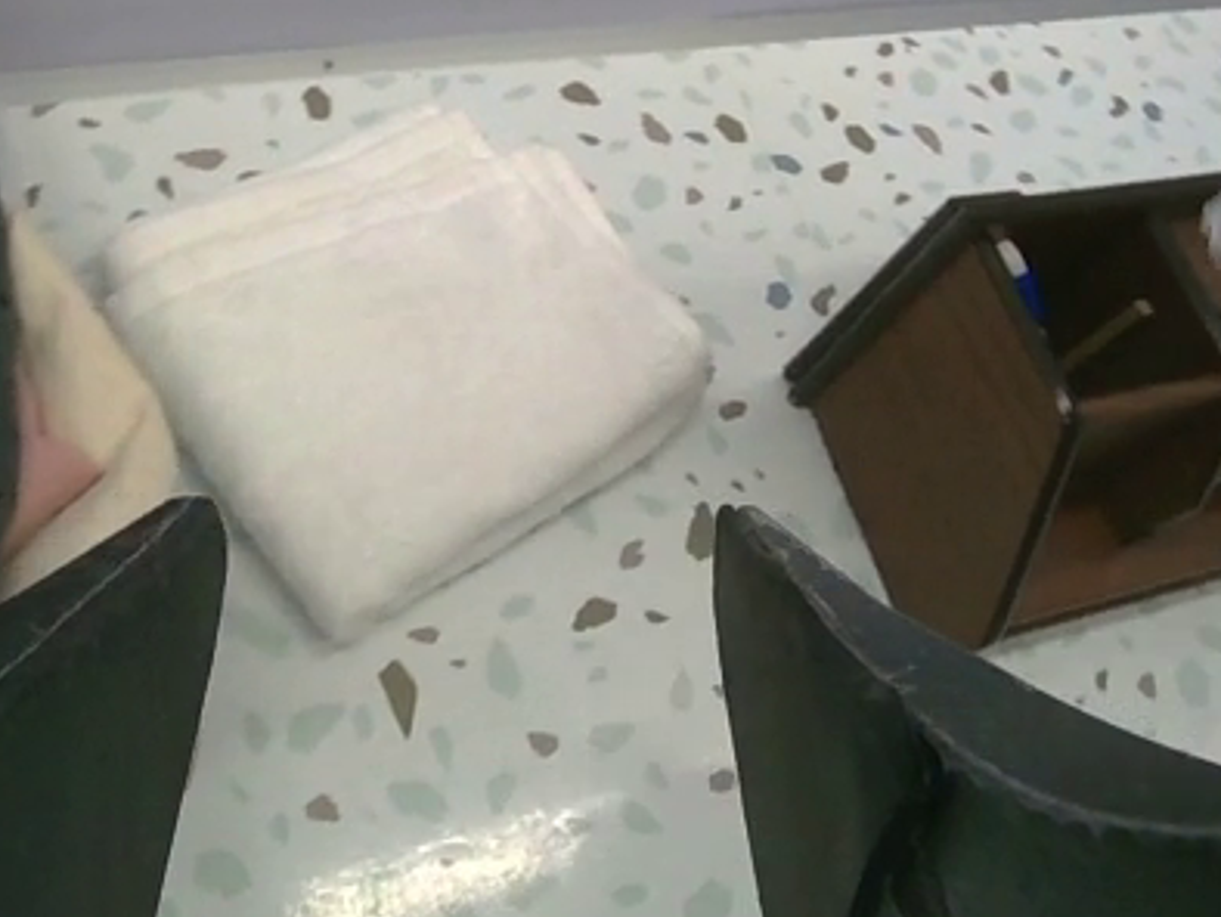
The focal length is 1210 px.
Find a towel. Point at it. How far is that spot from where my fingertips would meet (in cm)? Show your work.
Where the fingertips would meet: pixel (464, 528), depth ≈ 14.8 cm
Towel: pixel (398, 373), depth ≈ 45.1 cm
Ahead = object depth − fingertip depth = 45.1 − 14.8 = 30.3 cm
Right of the fingertips ≈ -4.1 cm
Down from the fingertips ≈ -0.8 cm
Total distance = √(ahead² + right² + down²) = √(30.3² + (-4.1)² + (-0.8)²) = 30.6 cm
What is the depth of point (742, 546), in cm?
13.2
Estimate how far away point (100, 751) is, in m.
0.104
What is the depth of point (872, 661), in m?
0.093
